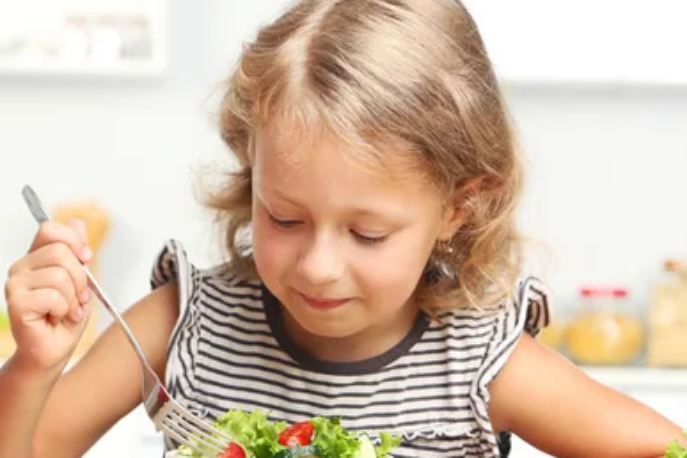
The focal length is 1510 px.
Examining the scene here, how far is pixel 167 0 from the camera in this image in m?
3.72

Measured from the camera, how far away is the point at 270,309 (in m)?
1.59

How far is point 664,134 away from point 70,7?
149 cm

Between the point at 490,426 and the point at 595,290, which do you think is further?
the point at 595,290

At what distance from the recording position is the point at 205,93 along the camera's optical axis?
3.75m

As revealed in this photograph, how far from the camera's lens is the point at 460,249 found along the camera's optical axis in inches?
61.1

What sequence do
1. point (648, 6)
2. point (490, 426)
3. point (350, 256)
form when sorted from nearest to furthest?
1. point (350, 256)
2. point (490, 426)
3. point (648, 6)

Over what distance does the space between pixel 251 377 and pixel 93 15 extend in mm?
2176

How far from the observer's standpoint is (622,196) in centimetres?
373

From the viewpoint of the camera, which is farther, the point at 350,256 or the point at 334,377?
the point at 334,377

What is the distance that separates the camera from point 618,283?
146 inches

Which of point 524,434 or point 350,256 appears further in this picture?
point 524,434

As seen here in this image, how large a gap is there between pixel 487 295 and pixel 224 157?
7.12 feet

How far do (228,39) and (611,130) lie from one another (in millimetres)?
971

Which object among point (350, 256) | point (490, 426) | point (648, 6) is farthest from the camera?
point (648, 6)

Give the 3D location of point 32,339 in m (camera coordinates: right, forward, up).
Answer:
(-0.26, 1.27, -0.09)

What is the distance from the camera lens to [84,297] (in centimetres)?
127

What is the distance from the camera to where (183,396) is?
156 centimetres

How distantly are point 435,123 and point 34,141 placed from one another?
2527 millimetres

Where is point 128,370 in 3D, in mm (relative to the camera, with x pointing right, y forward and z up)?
(-218, 1546, -143)

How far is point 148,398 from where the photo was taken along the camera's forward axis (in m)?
1.27

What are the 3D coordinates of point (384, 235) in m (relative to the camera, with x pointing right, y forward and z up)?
(0.03, 1.28, -0.01)

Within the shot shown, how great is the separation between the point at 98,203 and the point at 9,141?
10.5 inches
